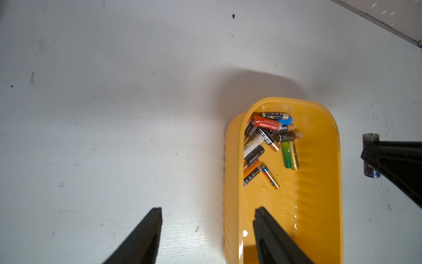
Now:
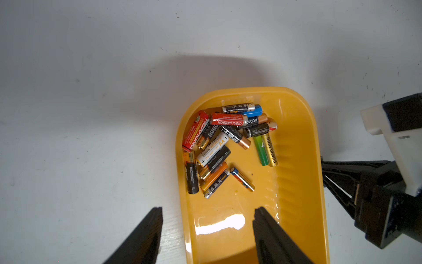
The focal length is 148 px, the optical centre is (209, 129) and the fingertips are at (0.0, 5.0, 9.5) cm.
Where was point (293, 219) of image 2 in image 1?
[310, 218]
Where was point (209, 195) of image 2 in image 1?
[244, 185]
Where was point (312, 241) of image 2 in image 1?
[328, 240]
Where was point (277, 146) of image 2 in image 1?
[299, 153]
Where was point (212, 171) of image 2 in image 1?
[249, 165]
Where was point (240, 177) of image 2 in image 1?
[269, 175]
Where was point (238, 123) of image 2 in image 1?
[274, 127]
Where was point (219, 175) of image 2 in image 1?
[253, 170]
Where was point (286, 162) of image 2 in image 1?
[306, 167]
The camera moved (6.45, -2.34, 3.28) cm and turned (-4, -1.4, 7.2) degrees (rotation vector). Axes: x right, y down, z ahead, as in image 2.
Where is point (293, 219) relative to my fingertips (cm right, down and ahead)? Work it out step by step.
In image 1: (310, 218)
Lens distortion: small
Corrected for the turn = (310, 218) rotated by (4, 1.4, -7.2) degrees = (321, 193)
Shift in x = 321 − 293 = 28 px
Pixels from centre = 321 − 209 = 112 px
Depth = (focal length × move right − pixels from centre × move ahead) ÷ shift = (148 × 6.45 − 112 × 3.28) ÷ 28 = (954.6 − 367.36) ÷ 28 = 587.24 ÷ 28 = 21.0 cm
Right of the camera ≈ 12.0 cm
Down from the camera ≈ 12.0 cm
From the fingertips = (right, down, depth) − fingertips = (12.0, 12.0, 21.0) − (0.0, 5.0, 9.5) = (12.0, 7.0, 11.5) cm
Between the fingers? no
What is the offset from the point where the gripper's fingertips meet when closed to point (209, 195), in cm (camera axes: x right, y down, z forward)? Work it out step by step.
In image 1: (244, 185)
Lens distortion: small
Corrected for the turn = (244, 185) rotated by (4, 1.4, -7.2) degrees = (253, 169)
Shift in x = 253 − 209 = 44 px
Pixels from centre = 253 − 209 = 44 px
Depth = (focal length × move right − pixels from centre × move ahead) ÷ shift = (148 × 6.45 − 44 × 3.28) ÷ 44 = (954.6 − 144.32) ÷ 44 = 810.28 ÷ 44 = 18.4 cm
Right of the camera ≈ 0.1 cm
Down from the camera ≈ 7.6 cm
From the fingertips = (right, down, depth) − fingertips = (0.1, 7.6, 18.4) − (0.0, 5.0, 9.5) = (0.1, 2.6, 8.9) cm
Between the fingers? no
